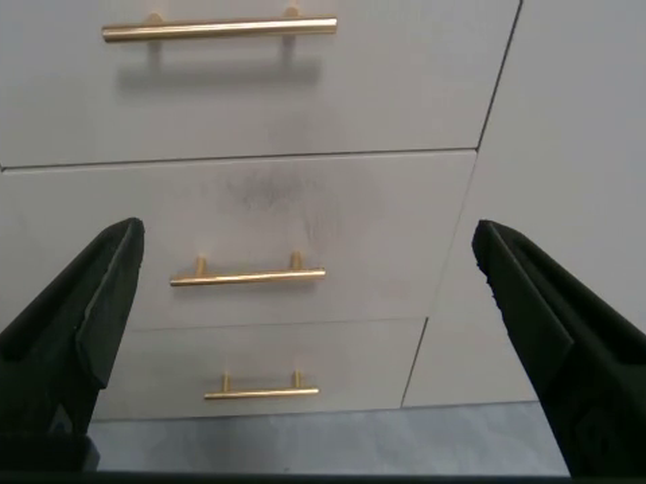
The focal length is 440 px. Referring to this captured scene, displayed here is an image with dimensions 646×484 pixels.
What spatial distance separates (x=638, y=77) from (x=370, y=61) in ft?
0.752

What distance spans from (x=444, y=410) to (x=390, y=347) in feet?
0.723

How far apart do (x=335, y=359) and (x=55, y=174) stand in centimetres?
43.2

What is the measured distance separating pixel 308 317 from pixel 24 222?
330mm

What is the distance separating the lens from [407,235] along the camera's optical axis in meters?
0.474

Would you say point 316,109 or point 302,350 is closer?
point 316,109

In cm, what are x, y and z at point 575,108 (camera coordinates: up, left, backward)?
(11.6, -21.6, -40.0)

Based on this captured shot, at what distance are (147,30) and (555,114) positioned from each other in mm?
341

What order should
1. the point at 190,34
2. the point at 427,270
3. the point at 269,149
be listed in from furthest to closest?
1. the point at 427,270
2. the point at 269,149
3. the point at 190,34

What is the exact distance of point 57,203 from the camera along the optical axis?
0.380 meters

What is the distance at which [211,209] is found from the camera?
16.27 inches

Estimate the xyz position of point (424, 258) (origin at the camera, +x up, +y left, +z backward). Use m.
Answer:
(-0.018, -0.111, -0.503)

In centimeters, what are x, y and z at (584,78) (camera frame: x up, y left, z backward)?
(13.5, -21.4, -38.2)

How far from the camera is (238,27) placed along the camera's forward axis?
0.942 feet

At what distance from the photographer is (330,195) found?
0.422m

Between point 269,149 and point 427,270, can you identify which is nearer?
point 269,149

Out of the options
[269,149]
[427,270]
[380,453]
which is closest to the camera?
[269,149]

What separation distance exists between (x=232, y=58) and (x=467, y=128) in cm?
21.1

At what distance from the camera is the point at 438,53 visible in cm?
34.7

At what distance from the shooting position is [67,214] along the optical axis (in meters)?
0.390

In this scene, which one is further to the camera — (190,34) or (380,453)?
(380,453)

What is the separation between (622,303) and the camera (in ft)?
2.011

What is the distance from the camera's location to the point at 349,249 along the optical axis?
0.476 m
